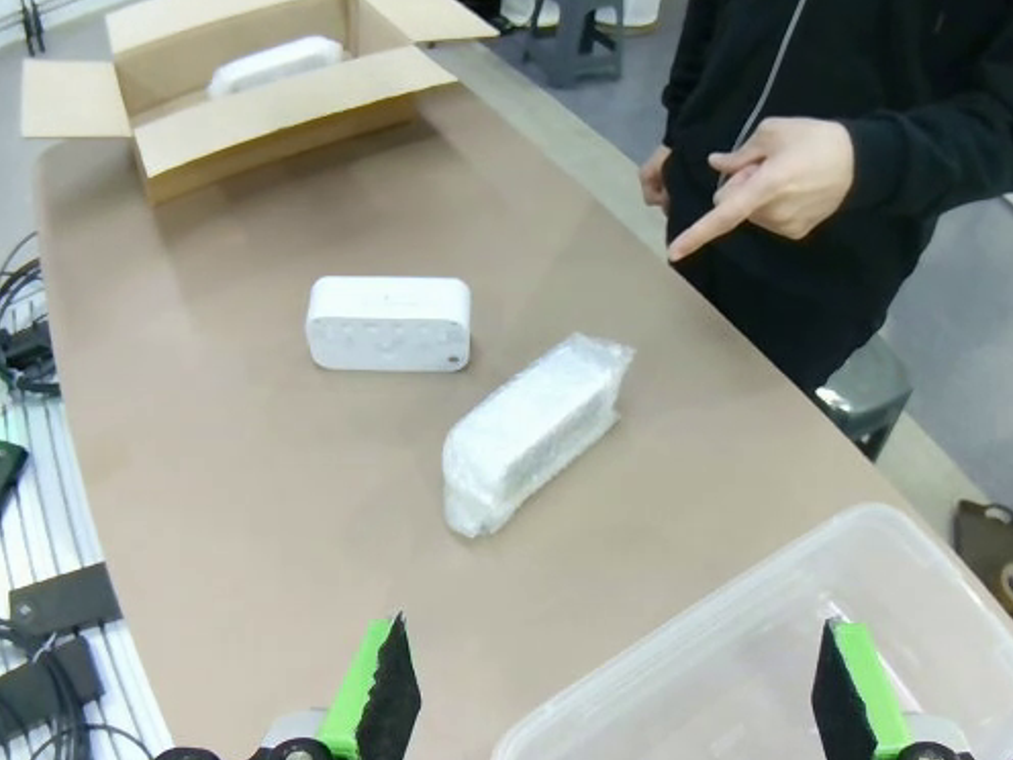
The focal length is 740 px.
Q: Could you tell me whether the bare clock would fit into a gap 61 millimeters wide? Yes or no?
A: no
